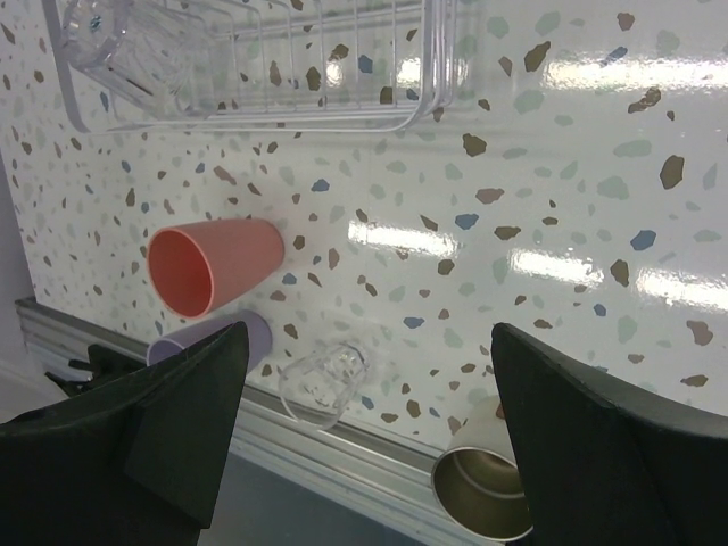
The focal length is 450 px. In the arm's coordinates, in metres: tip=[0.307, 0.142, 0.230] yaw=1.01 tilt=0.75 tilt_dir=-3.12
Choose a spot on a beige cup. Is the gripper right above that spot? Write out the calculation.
Beige cup: pixel (476, 480)
Where the gripper would land: (506, 234)
Offset right in the picture ≈ -0.004 m
Offset up in the picture ≈ -0.201 m
Picture right, in the arm's axes = (cos(yaw), sin(yaw)) = (cos(1.01), sin(1.01)) = (0.532, 0.847)
Picture up, in the arm's axes = (-sin(yaw), cos(yaw)) = (-0.847, 0.532)
Move = offset right × picture right + offset up × picture up = -0.004 × (0.532, 0.847) + (-0.201) × (-0.847, 0.532) = (0.168, -0.110) m
New position = tip + move = (0.307, 0.142) + (0.168, -0.110) = (0.475, 0.032) m
Distance to move = √(0.168² + (-0.110)²) = 0.201 m
Lined up (within 0.02 m)? 0.201 ≥ 0.02, so no
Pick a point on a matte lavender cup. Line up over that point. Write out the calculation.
Matte lavender cup: pixel (165, 341)
Where the gripper would land: (506, 234)
Offset right in the picture ≈ -0.283 m
Offset up in the picture ≈ -0.108 m
Picture right, in the arm's axes = (cos(yaw), sin(yaw)) = (cos(1.01), sin(1.01)) = (0.532, 0.847)
Picture up, in the arm's axes = (-sin(yaw), cos(yaw)) = (-0.847, 0.532)
Move = offset right × picture right + offset up × picture up = -0.283 × (0.532, 0.847) + (-0.108) × (-0.847, 0.532) = (-0.059, -0.297) m
New position = tip + move = (0.307, 0.142) + (-0.059, -0.297) = (0.248, -0.155) m
Distance to move = √((-0.059)² + (-0.297)²) = 0.303 m
Lined up already (within 0.02 m)? 0.303 ≥ 0.02, so no
